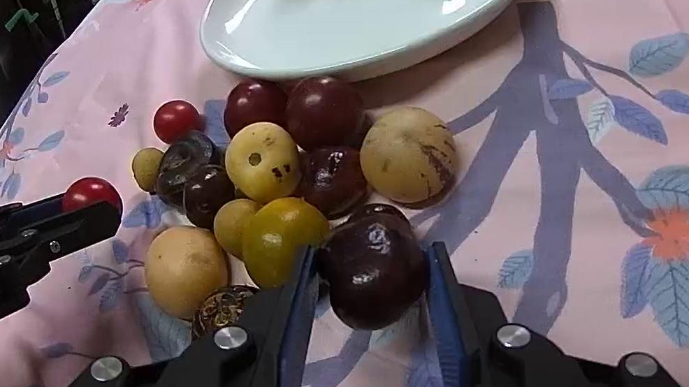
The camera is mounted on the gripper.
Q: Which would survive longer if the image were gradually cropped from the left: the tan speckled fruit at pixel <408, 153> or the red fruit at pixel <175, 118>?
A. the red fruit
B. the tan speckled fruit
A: B
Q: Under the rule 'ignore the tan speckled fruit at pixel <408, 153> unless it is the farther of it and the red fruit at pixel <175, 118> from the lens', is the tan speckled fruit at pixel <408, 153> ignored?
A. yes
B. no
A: A
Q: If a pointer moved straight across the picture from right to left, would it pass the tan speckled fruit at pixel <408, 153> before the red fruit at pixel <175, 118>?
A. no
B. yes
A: B
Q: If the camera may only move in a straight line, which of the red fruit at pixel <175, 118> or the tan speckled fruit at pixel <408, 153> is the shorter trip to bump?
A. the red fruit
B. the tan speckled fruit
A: B
